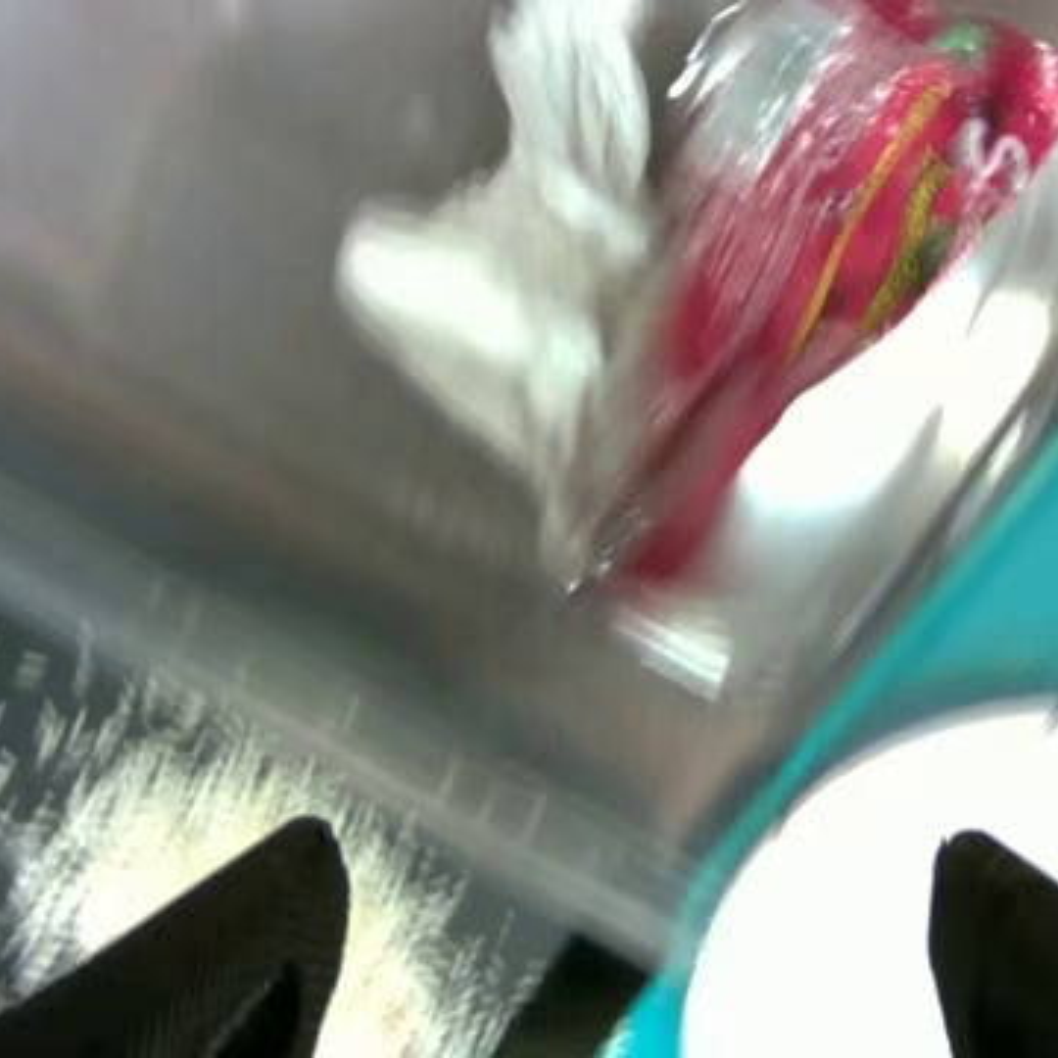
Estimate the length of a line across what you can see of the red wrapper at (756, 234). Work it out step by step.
Physical size ≈ 5.4 cm
Edges: (678, 165), (873, 339)
Apparent size = √((873 - 678)² + (339 - 165)²) = 261 px
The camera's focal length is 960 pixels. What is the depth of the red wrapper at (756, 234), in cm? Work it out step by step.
Depth = focal length · physical size / apparent size = 960 · 5.4 / 261 = 19.9 cm
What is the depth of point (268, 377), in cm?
23.5
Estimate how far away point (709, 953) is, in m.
0.254
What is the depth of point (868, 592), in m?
0.244
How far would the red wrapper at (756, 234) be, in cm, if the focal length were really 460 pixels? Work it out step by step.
Depth = focal length · physical size / apparent size = 460 · 5.4 / 261 = 9.5 cm
